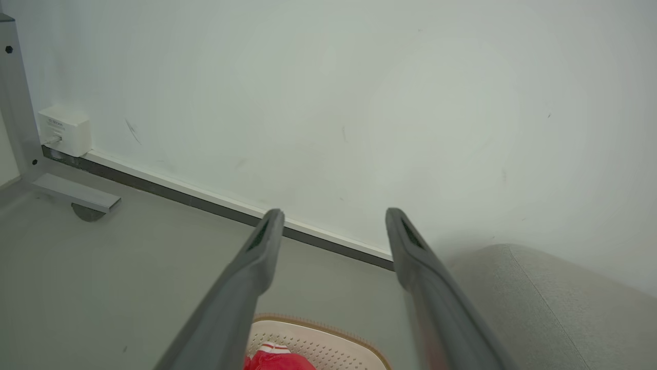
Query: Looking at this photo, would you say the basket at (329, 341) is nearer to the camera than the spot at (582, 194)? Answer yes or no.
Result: yes
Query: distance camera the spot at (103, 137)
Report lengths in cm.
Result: 60.8 cm or so.
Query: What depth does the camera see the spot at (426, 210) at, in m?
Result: About 0.708 m from the camera.
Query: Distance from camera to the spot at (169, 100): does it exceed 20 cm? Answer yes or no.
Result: yes
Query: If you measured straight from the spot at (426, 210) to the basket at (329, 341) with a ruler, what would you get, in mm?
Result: Best guess: 438 mm.
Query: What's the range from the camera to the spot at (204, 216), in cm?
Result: 70.6 cm from the camera.
